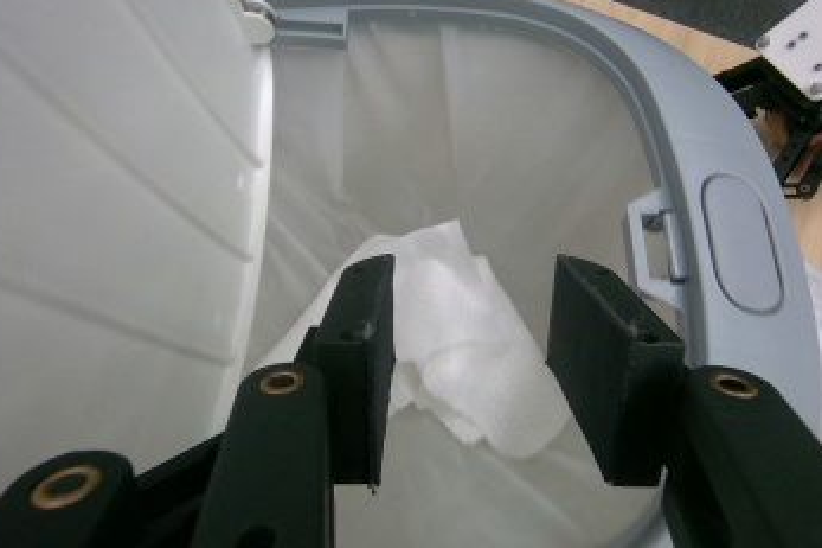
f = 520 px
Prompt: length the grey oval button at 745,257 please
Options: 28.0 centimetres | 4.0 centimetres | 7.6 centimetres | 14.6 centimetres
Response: 4.0 centimetres

